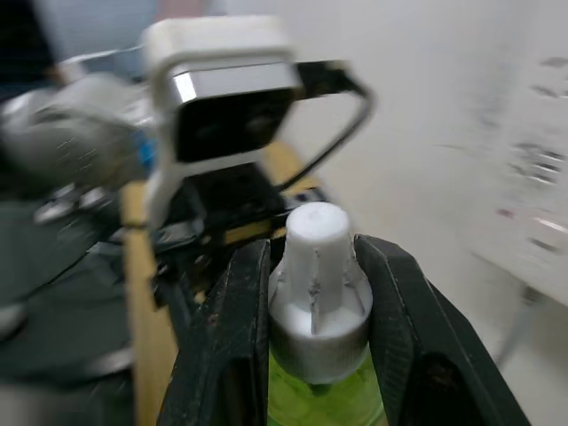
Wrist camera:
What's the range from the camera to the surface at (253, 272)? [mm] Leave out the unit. 78
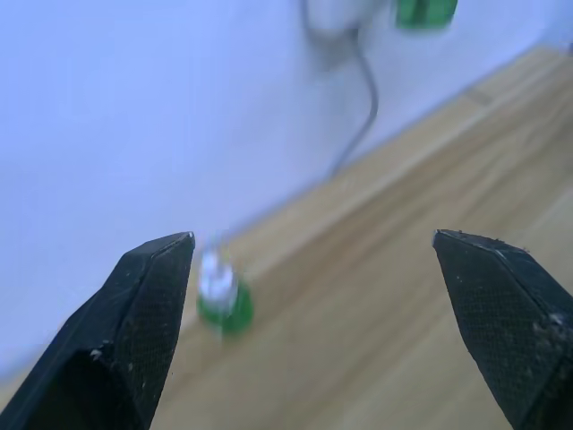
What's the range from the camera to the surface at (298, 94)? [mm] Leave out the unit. 331
